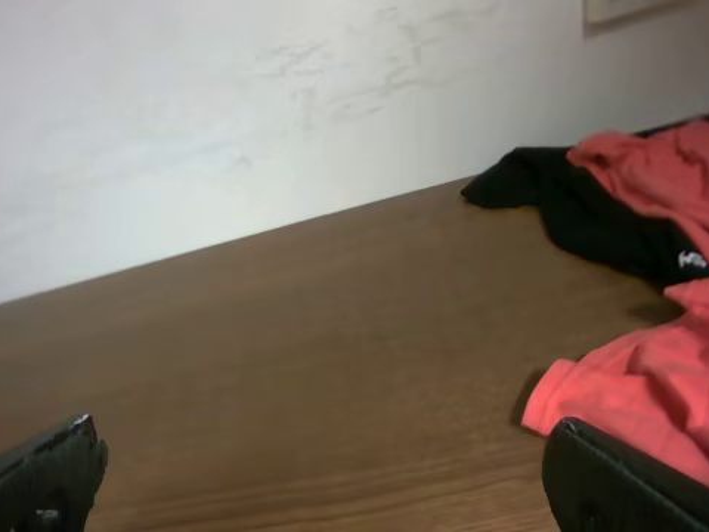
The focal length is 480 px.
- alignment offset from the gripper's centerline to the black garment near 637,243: right by 0.244 m, down by 0.068 m
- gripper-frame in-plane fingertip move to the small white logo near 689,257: right by 0.249 m, down by 0.059 m
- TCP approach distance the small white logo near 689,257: 0.227 m
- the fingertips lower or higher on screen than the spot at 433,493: higher
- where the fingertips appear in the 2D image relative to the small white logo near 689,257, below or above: below
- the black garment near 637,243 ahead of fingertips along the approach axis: 0.275 m
